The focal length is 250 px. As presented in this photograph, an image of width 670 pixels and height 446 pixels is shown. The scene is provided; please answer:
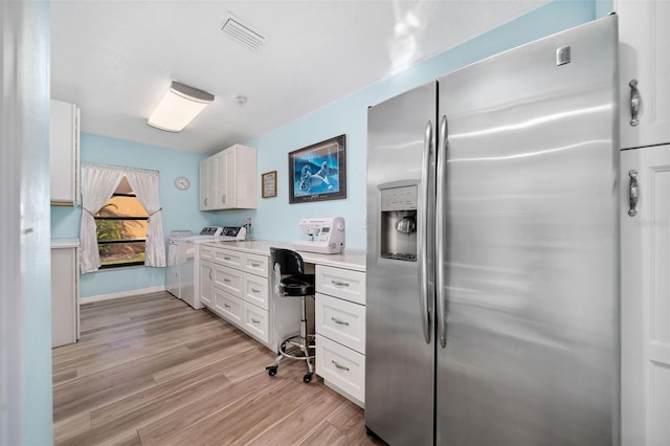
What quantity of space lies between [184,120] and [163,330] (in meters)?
2.36

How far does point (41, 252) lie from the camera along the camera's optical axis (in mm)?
409

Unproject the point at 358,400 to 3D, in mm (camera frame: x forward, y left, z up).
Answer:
(1576, -149, -1122)

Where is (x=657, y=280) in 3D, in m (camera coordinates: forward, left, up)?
(0.82, -1.06, -0.19)

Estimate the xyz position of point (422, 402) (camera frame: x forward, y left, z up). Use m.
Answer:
(1.16, -0.41, -0.84)

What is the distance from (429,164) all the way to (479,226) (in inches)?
13.2

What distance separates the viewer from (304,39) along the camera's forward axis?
1.74 m

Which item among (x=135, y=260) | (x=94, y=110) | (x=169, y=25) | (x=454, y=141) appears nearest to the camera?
(x=454, y=141)

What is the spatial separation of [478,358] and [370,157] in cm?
105

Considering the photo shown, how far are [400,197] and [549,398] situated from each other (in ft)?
3.05

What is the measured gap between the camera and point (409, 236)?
4.36ft

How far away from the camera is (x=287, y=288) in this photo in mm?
1902

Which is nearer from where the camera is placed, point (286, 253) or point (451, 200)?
point (451, 200)

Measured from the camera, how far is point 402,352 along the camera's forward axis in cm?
123

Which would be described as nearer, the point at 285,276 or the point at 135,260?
the point at 285,276

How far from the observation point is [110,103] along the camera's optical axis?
8.77 feet

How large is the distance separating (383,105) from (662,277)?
126 centimetres

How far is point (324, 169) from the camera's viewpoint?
2.73 meters

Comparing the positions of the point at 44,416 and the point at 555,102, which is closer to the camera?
the point at 44,416

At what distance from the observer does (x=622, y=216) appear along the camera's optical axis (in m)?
0.87

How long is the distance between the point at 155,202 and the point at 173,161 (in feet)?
2.55

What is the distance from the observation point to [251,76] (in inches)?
86.7

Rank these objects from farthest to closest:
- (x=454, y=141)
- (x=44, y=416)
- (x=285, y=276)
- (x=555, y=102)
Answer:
(x=285, y=276)
(x=454, y=141)
(x=555, y=102)
(x=44, y=416)
